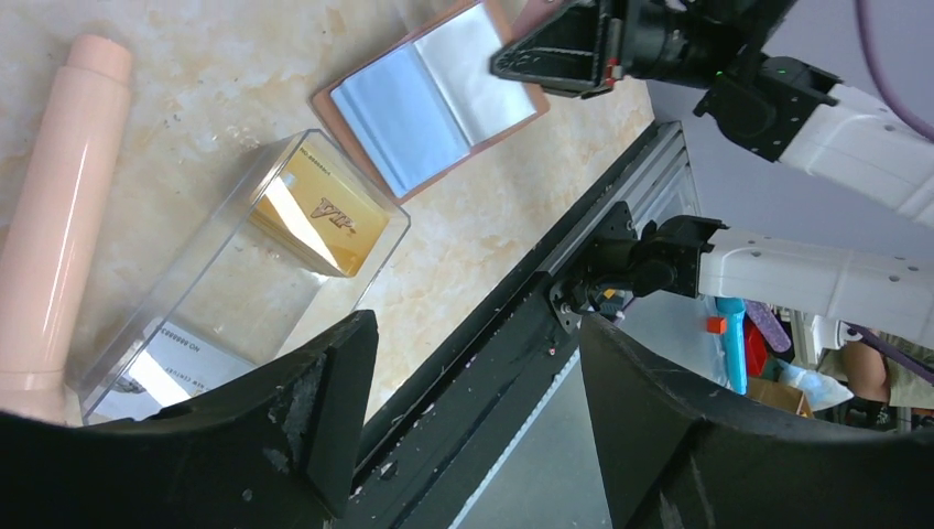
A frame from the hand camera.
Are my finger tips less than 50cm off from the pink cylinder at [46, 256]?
yes
